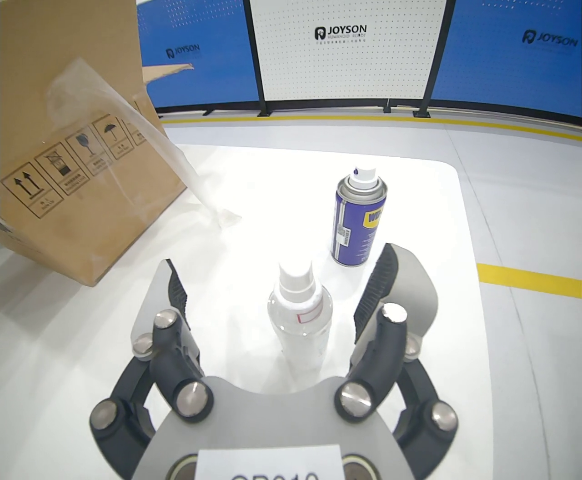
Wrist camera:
please estimate depth for the surface at <490, 94>
Roughly 159.0 cm

Can you tell if the surface at <229, 417> is more than 13 cm away from the camera? (yes/no)
No

Depth to the surface at <145, 289>, please.
Roughly 26.7 cm

What's the camera depth reading for the surface at <505, 395>?
Roughly 62.0 cm

Is the separation between the surface at <221, 198> and the camera under 20 cm? (yes/no)
No

